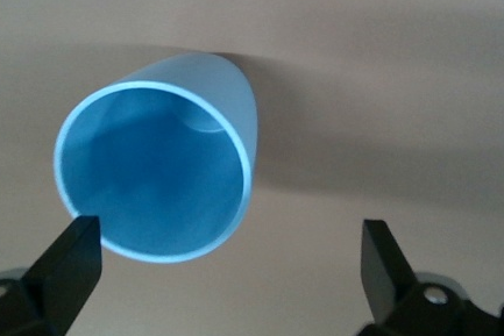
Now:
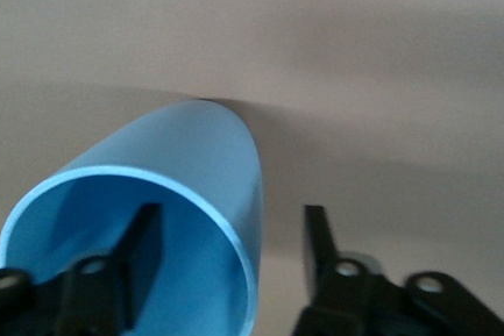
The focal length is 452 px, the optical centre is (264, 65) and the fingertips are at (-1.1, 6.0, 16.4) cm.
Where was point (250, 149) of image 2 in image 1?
[251, 93]
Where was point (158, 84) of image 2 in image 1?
[171, 41]
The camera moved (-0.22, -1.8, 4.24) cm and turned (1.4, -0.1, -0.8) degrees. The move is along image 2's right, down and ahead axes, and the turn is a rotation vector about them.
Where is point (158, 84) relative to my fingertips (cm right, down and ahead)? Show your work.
In image 1: (171, 41)
Lens distortion: small
Corrected for the turn = (171, 41) rotated by (-1.4, 0.1, 0.8) degrees = (172, 51)
Disparity in y = 51 - 84 = -33 px
Pixels from centre = 51 - 65 = -14 px
Depth = (focal length * move down - pixels from centre * move ahead) / disparity = (452 * (-1.8) - (-14) * 4.24) / (-33) = (-813.6 - (-59.36)) / (-33) = -754.24 / (-33) = 22.9 cm
Right of the camera = (x - centre x) * depth / focal length = (158 - 264) * 22.9 / 452 = -5.4 cm
Down from the camera = (y - centre y) * depth / focal length = (84 - 65) * 22.9 / 452 = 1.0 cm
Offset = (right, down, depth) - fingertips = (-5.4, 1.0, 22.9) - (-1.1, 6.0, 16.4) = (-4.3, -5.0, 6.5) cm
Between the fingers? no
